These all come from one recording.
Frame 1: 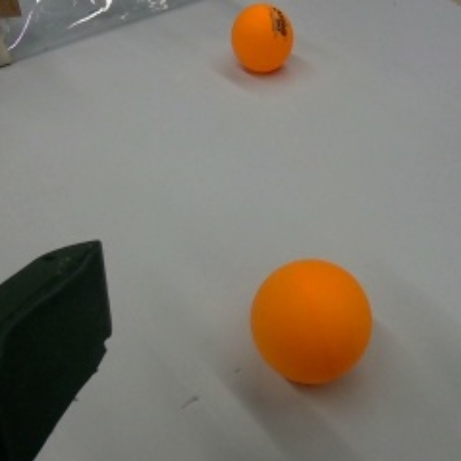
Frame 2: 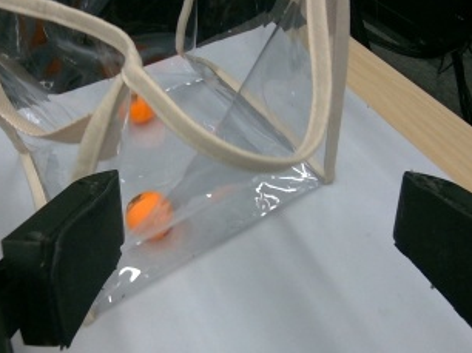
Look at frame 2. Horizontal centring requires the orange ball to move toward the right.
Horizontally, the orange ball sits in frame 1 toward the right.
